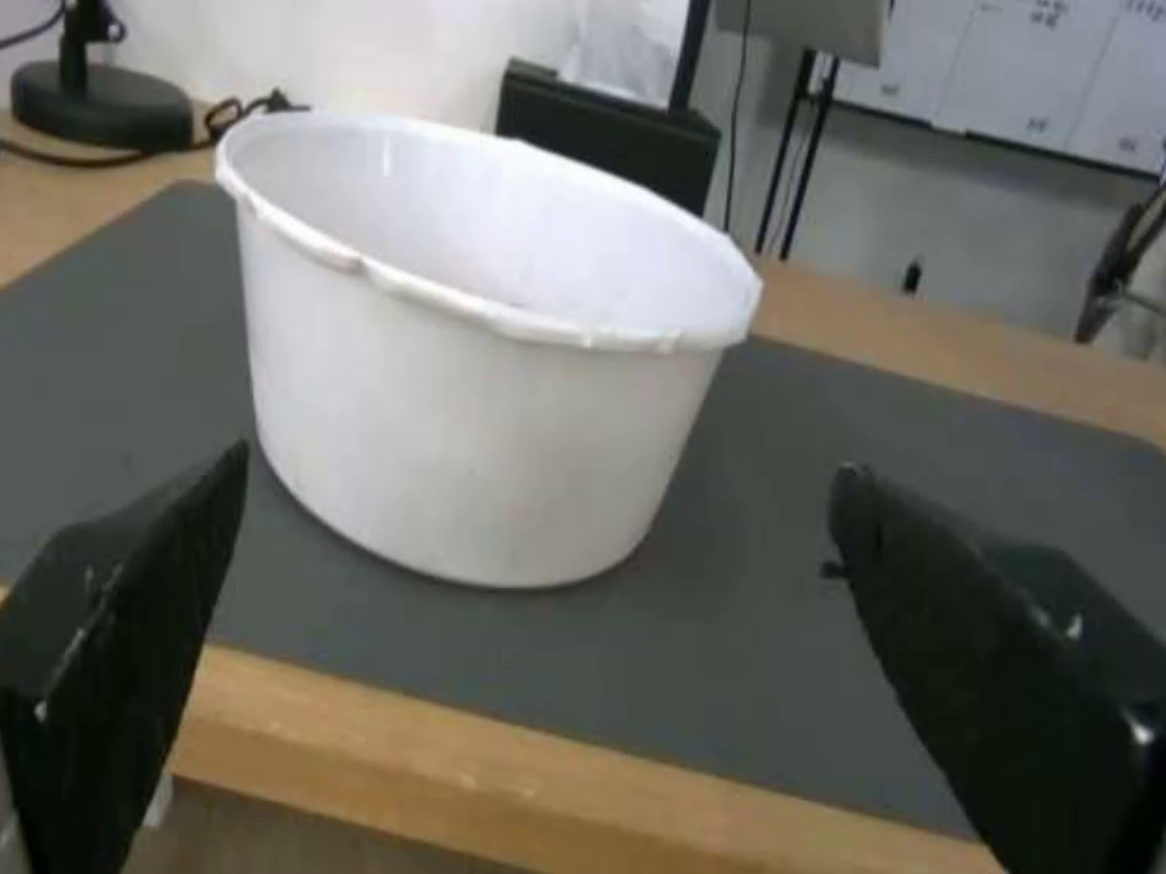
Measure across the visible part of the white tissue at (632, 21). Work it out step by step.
Real span ≈ 10.2 cm
Edges: (571, 7), (682, 33)
Span in the image = √((682 − 571)² + (33 − 7)²) = 114 px
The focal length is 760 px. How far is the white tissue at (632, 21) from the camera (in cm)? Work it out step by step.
Distance = focal length × real span ÷ span in the image = 760 × 10.2 ÷ 114 = 68.0 cm
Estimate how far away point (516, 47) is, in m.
0.78
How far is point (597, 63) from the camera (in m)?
0.70
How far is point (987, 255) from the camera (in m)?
2.89
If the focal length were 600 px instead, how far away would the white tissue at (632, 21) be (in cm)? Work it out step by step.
Distance = focal length × real span ÷ span in the image = 600 × 10.2 ÷ 114 = 53.7 cm
